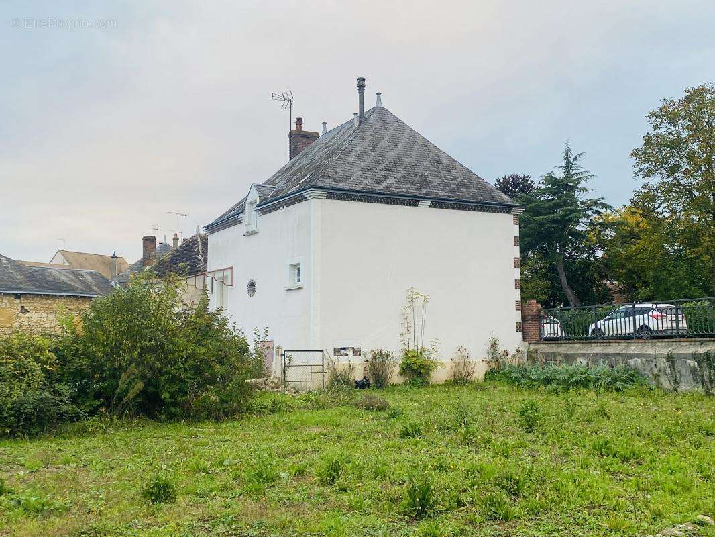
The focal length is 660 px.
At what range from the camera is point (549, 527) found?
252 inches

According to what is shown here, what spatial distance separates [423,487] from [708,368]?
1155 cm

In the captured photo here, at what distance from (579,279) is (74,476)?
35.8m

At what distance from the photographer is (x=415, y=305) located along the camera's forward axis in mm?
21781

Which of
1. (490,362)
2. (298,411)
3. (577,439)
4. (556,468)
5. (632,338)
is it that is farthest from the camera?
(490,362)

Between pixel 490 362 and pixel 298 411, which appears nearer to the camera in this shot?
pixel 298 411

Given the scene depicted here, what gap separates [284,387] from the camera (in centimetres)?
1942

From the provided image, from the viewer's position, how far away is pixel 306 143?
31.4 m

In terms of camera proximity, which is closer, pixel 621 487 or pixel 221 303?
pixel 621 487

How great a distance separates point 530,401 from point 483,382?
25.2 ft

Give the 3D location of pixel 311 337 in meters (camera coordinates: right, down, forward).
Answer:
(-1.42, 2.13, 20.38)

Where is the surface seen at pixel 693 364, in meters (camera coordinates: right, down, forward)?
(8.15, 2.32, 15.96)

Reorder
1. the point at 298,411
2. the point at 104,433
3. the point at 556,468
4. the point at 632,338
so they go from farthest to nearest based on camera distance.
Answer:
the point at 632,338 → the point at 298,411 → the point at 104,433 → the point at 556,468

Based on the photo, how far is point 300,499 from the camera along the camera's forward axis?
7.48m

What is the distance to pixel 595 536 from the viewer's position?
241 inches

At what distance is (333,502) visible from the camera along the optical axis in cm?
736

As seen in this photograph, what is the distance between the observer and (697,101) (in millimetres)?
32156

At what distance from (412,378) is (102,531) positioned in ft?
49.1

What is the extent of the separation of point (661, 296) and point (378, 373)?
877 inches

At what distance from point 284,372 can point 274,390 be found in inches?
48.9

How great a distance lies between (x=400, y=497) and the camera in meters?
7.39

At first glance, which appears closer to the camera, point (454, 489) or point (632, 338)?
point (454, 489)

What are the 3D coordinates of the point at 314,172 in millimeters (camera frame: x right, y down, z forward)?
(-1481, -3271, 22547)
